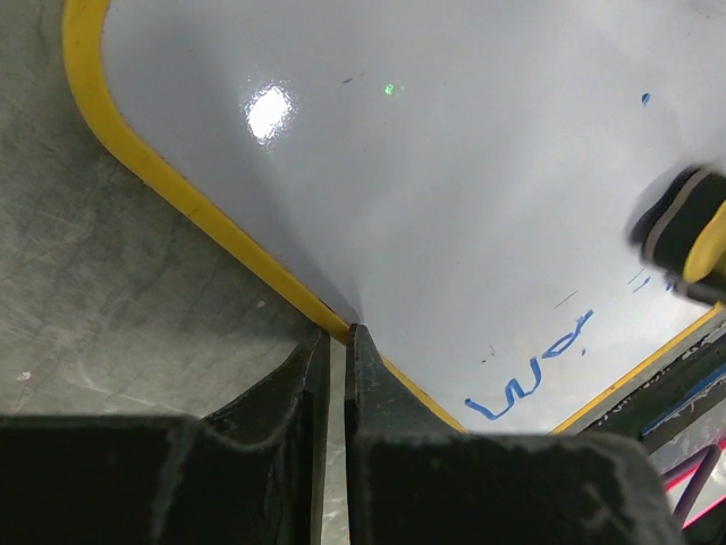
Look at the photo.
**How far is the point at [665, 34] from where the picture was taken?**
5.3 inches

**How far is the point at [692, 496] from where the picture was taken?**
12.8 inches

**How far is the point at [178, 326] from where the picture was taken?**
5.0 inches

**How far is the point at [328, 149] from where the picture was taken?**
4.5 inches

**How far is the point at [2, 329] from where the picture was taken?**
4.2 inches

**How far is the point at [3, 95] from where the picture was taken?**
3.3 inches

